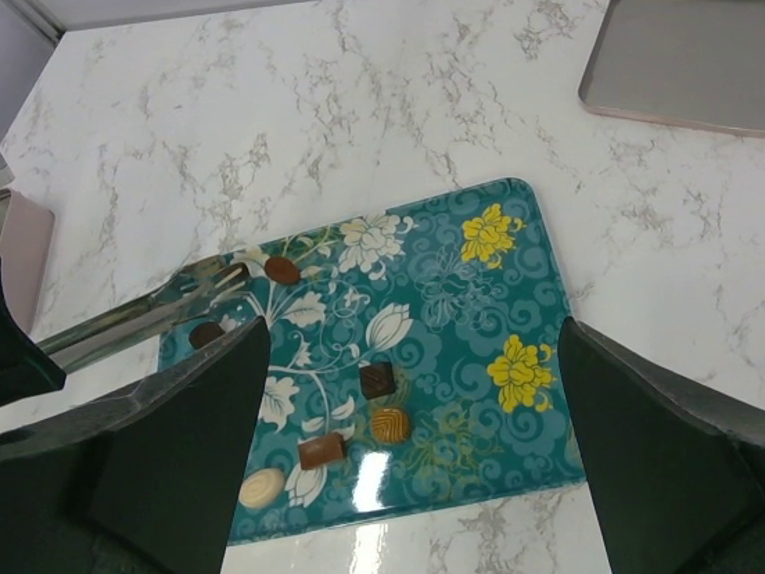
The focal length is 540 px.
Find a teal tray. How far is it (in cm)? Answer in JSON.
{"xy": [442, 286], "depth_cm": 48.0}
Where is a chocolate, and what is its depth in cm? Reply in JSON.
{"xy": [326, 448], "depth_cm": 42.6}
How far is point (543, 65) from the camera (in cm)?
56.8
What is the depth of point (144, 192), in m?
0.639
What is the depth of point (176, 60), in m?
0.738
